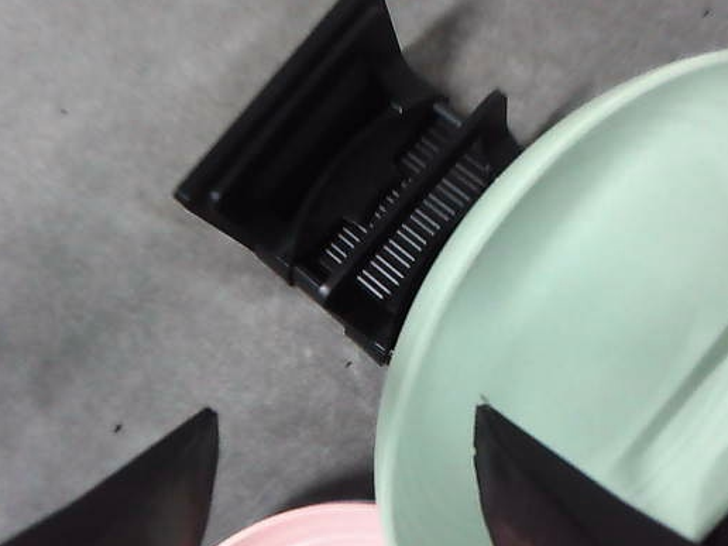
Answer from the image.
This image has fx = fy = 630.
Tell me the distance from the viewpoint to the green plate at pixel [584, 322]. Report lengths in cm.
approx. 21.1 cm

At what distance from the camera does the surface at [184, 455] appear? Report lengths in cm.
approx. 10.0 cm

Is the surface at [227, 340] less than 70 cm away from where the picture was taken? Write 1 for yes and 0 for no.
1

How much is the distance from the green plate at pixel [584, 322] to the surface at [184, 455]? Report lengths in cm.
approx. 15.0 cm

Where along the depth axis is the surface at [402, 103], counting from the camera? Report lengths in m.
approx. 0.288 m

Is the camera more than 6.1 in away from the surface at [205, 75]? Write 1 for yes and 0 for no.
1

